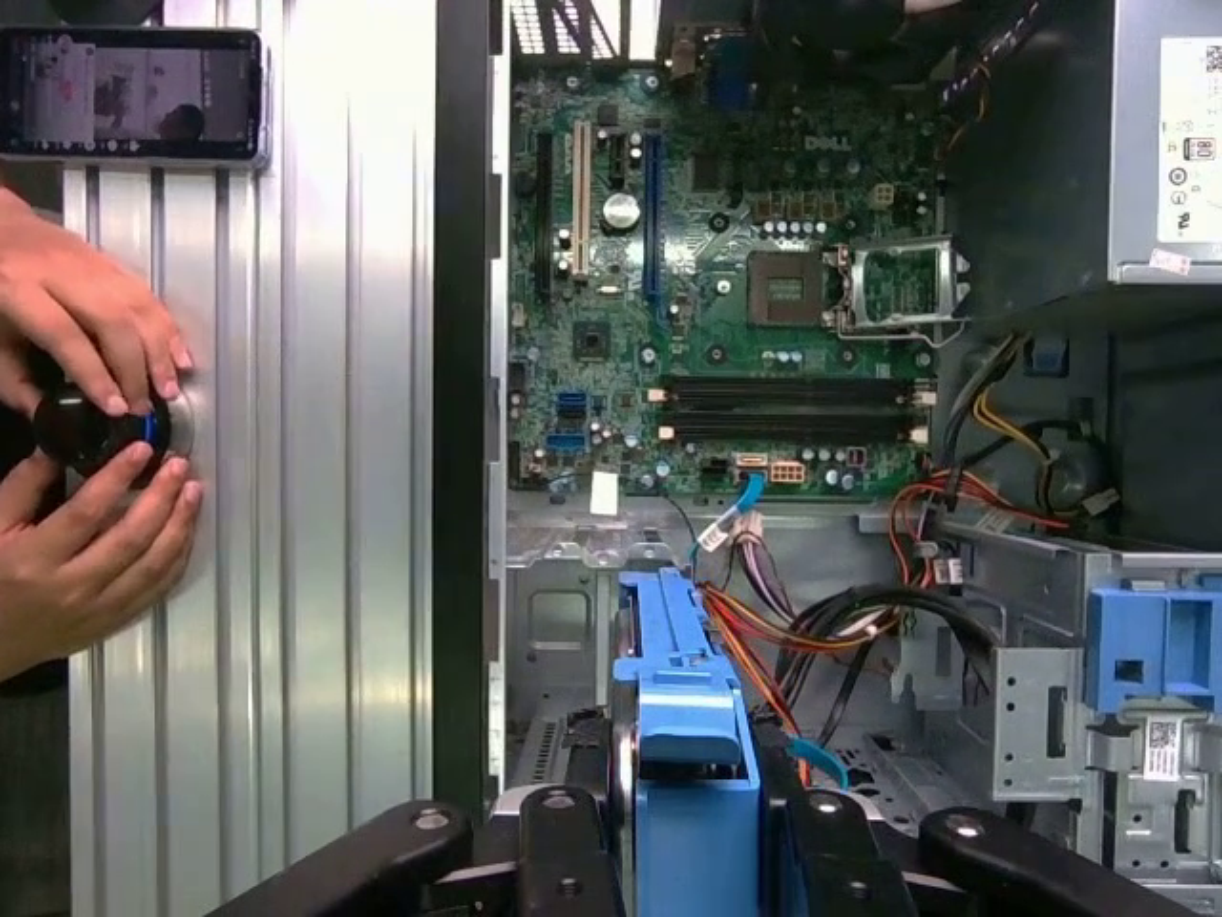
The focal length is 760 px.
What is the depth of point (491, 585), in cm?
28.7
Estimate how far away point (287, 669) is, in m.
0.462
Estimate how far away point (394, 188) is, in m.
0.450
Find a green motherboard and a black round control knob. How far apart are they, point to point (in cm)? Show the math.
Green motherboard: at (690, 230), depth ≈ 43.1 cm
Black round control knob: at (83, 438), depth ≈ 41.1 cm
Gap across the image ≈ 35.7 cm
Depth gap = 43.1 - 41.1 = 2.0 cm
Distance = √(gap across the image² + depth gap²) = √(35.7² + 2.0²) = 35.8 cm
